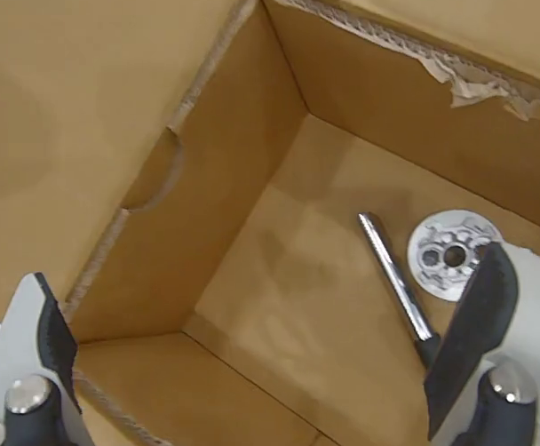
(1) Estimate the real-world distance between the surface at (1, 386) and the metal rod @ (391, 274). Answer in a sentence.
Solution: The Euclidean distance from the surface at (1, 386) to the metal rod @ (391, 274) measures 0.271m.
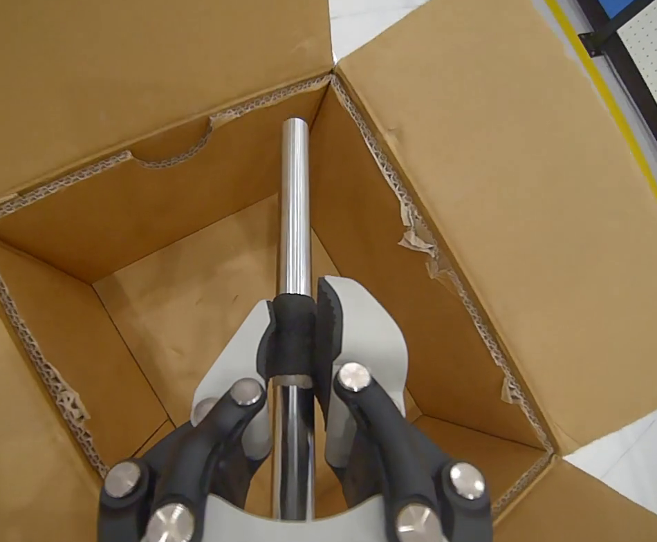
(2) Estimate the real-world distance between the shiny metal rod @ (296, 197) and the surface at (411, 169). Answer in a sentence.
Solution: The Euclidean distance from the shiny metal rod @ (296, 197) to the surface at (411, 169) measures 0.104m.
